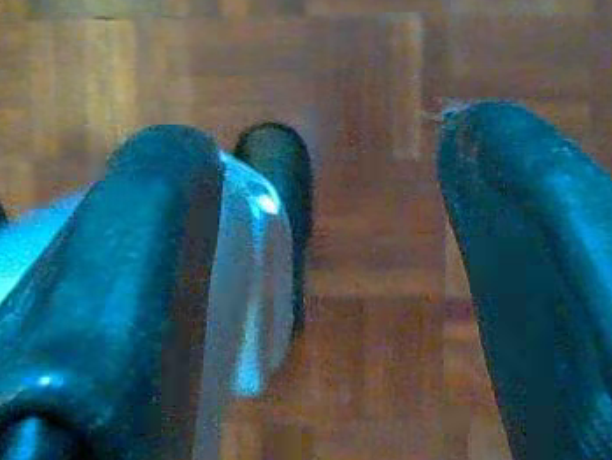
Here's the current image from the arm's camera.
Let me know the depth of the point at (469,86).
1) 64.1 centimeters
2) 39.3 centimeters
1
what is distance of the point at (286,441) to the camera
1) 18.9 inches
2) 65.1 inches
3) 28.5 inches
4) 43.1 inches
3
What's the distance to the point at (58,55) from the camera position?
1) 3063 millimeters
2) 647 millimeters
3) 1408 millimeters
2
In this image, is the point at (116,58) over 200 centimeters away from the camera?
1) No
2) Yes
1
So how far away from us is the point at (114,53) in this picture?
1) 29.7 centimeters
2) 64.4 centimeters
2
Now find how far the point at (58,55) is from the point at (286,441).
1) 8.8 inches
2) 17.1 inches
2
